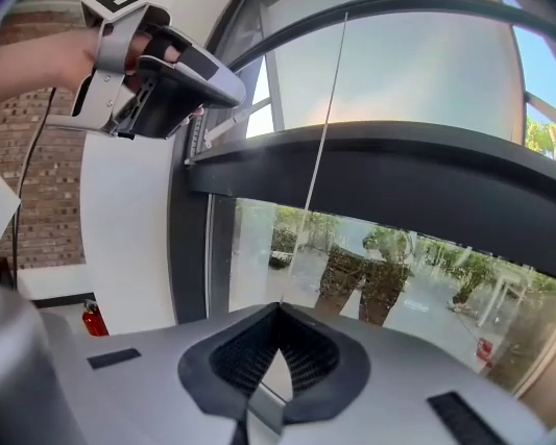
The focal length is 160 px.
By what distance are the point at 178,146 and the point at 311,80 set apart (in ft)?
1.57

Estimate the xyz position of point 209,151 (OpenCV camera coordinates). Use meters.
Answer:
(-0.141, -0.145, 0.293)

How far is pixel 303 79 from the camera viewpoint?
44.4 cm

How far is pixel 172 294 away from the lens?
1.442 ft

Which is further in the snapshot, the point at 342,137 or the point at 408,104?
the point at 408,104

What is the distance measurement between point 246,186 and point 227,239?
0.36 metres

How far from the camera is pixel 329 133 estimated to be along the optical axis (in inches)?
5.65

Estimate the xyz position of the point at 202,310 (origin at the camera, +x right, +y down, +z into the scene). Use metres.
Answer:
(-0.286, 0.331, 0.520)

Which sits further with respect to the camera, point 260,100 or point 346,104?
point 260,100

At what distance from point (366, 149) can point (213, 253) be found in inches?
20.61

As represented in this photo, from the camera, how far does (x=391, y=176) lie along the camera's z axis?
4.72 inches

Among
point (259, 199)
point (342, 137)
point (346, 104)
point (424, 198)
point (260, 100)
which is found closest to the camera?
point (424, 198)

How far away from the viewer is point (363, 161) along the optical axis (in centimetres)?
13.5

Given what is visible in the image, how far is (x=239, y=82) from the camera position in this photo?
0.13m

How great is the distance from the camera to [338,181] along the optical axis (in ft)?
0.50

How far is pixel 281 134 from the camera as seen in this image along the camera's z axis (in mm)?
182

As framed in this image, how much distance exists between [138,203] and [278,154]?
0.41 m
